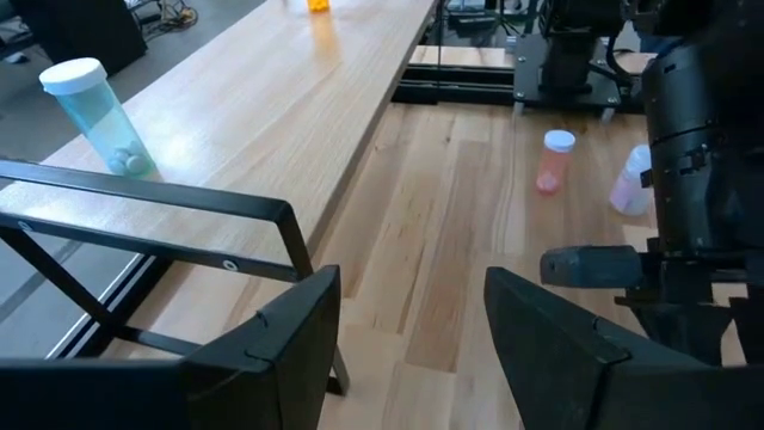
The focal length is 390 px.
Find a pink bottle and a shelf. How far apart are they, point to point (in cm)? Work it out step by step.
Pink bottle: pixel (553, 160), depth ≈ 36.8 cm
Shelf: pixel (275, 120), depth ≈ 25.2 cm
Difference in the image plane ≈ 23.2 cm
Depth difference = 36.8 - 25.2 = 11.6 cm
Total distance = √(difference in the image plane² + depth difference²) = √(23.2² + 11.6²) = 25.9 cm
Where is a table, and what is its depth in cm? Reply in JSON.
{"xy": [460, 227], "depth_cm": 36.9}
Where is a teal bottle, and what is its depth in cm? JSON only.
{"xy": [98, 117], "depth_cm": 19.5}
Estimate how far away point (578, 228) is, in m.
0.36
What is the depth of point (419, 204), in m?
0.40
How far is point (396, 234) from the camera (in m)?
0.37
